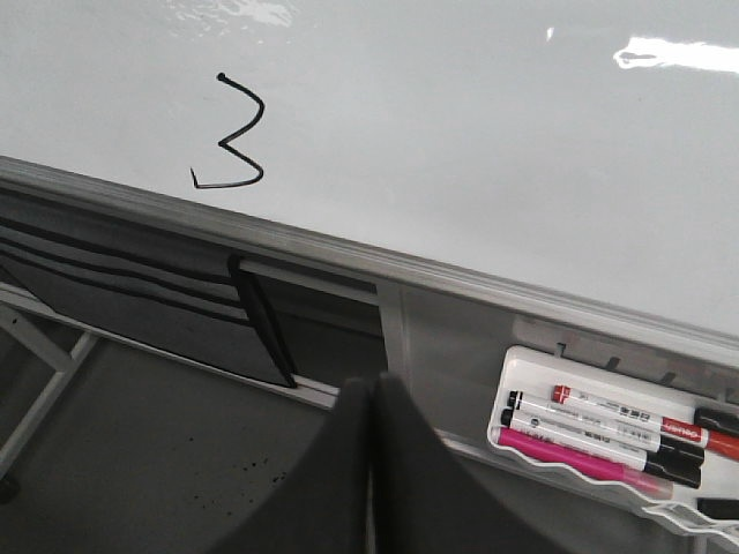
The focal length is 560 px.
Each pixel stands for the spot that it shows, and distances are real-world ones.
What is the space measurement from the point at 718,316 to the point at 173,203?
350 millimetres

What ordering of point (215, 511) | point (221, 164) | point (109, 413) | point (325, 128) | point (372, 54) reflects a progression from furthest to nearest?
point (109, 413) → point (215, 511) → point (221, 164) → point (325, 128) → point (372, 54)

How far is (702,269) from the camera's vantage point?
11.91 inches

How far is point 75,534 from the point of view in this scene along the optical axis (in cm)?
108.7

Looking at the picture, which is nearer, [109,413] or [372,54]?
[372,54]

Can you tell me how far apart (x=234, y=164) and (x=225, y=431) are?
92.0 centimetres

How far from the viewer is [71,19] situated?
37.8 cm

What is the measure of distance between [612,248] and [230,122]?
24.4cm

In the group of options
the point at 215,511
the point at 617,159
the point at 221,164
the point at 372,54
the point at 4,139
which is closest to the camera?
the point at 617,159

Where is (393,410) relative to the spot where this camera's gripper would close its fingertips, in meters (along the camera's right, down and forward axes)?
(0.003, -0.007, -0.021)

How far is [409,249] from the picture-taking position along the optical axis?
355mm

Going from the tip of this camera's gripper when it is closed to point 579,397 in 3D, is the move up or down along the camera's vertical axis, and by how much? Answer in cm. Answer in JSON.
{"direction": "down", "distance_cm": 7.2}

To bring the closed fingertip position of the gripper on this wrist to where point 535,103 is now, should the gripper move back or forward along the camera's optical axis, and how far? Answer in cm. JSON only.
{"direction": "forward", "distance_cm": 18.2}

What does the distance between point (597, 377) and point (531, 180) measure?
0.210 meters

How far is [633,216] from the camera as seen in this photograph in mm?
304

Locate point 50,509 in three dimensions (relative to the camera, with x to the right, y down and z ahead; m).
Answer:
(-0.635, 0.480, 1.117)

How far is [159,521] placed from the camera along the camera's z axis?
1089 millimetres

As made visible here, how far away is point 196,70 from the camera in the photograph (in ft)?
1.183

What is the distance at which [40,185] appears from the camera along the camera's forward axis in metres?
0.435

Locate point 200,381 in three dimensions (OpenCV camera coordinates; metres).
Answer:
(-0.378, 0.253, 1.235)

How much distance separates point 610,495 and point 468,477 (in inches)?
16.16

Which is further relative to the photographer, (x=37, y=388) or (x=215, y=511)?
(x=37, y=388)

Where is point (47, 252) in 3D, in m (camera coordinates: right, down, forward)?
(-0.358, -0.014, 0.626)

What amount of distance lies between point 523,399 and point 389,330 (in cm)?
12.7

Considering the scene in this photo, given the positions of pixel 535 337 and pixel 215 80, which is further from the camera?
pixel 535 337

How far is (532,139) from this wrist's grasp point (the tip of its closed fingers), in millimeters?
230

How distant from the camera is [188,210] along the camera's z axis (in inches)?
15.79
